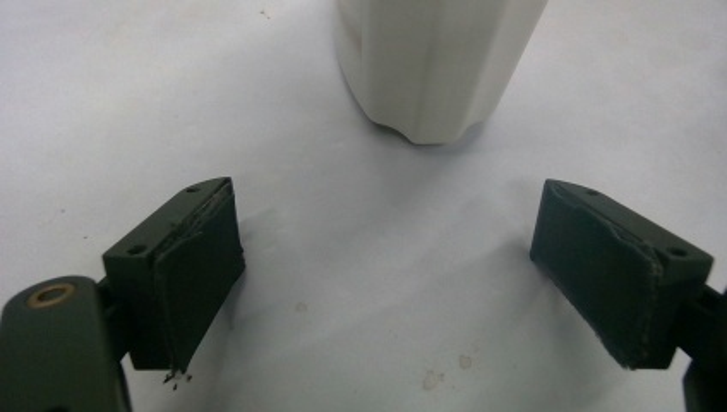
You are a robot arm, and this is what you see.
Tell me how far it is between the blue pump at [432, 71] and the point at [528, 169].
Options: 2 inches | 3 inches
2 inches
Find the distance between the point at [431, 117] and the point at [158, 78].
Options: 8 inches | 4 inches
4 inches
Depth to the blue pump at [432, 71], please.
Options: 5 inches | 4 inches
4 inches
3.5 inches — is the point at [578, 102] closer than that to the camera?
Options: No | Yes
No
What's the camera depth reading for the point at [431, 117]?
Options: 4 inches | 7 inches
4 inches
distance from camera to the point at [528, 169]?
Options: 5 inches | 3 inches
5 inches
What's the camera depth reading for the point at [441, 136]?
4 inches
The point at [158, 78] is further than the point at [559, 302] by how much?
1 inch
